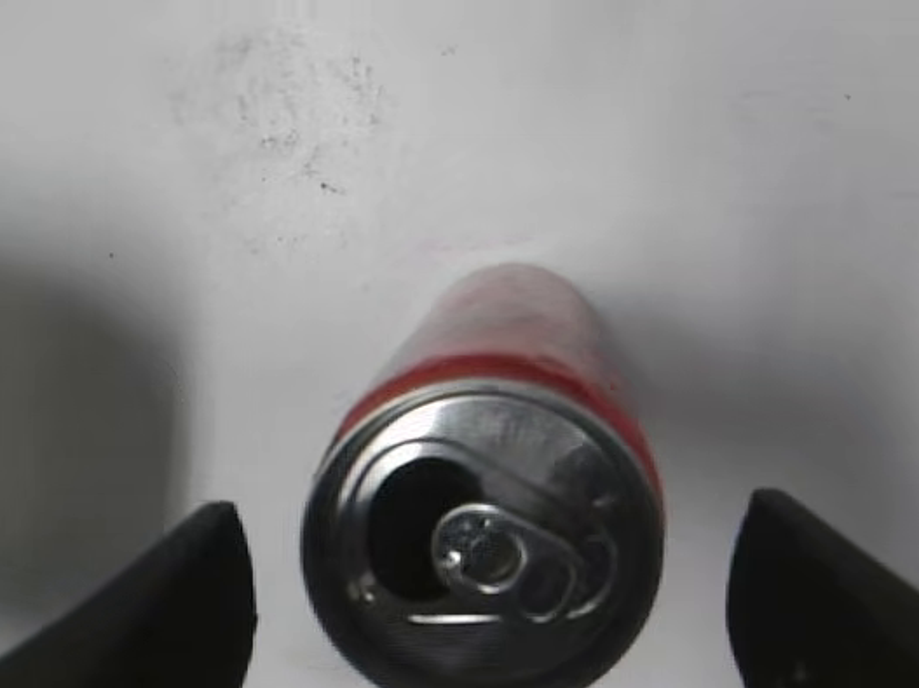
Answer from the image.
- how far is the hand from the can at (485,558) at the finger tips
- ~0.006 m.
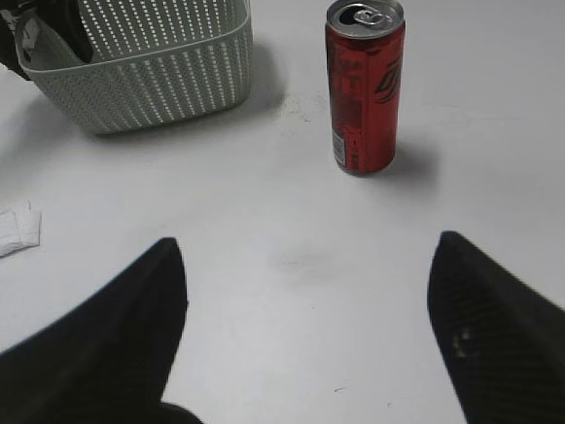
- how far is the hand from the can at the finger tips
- ~0.222 m.
